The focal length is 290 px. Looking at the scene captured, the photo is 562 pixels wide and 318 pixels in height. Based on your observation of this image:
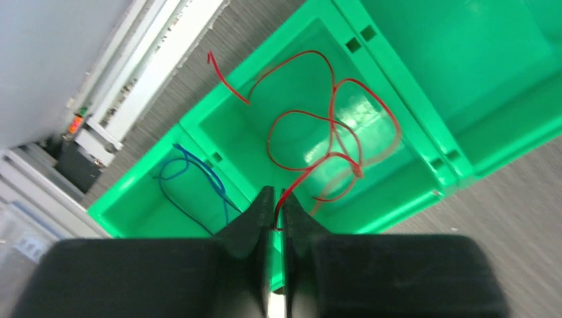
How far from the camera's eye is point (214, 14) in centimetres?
25.3

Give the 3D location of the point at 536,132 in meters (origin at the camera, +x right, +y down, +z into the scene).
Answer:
(0.174, -0.019, 0.192)

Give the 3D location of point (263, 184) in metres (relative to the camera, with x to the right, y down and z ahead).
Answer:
(-0.013, 0.018, 0.217)

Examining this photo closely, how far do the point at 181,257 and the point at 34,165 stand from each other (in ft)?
1.321

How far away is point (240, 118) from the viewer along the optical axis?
254mm

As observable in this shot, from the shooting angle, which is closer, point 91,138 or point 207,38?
point 207,38

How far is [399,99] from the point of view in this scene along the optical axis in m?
0.166

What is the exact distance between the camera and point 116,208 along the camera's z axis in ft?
0.783

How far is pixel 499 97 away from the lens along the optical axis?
228 mm

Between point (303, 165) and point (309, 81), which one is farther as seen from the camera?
point (303, 165)

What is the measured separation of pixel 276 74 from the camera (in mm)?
244

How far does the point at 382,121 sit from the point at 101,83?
0.296 meters

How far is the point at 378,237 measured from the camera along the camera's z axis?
0.114ft

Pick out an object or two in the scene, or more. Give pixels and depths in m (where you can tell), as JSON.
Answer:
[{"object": "tangled red wire", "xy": [332, 142]}, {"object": "green bin", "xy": [411, 132], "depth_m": 0.172}]

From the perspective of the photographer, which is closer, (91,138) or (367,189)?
(367,189)

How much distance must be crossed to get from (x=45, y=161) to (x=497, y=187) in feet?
1.590

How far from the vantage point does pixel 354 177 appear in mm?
270

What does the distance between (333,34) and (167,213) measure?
0.230m
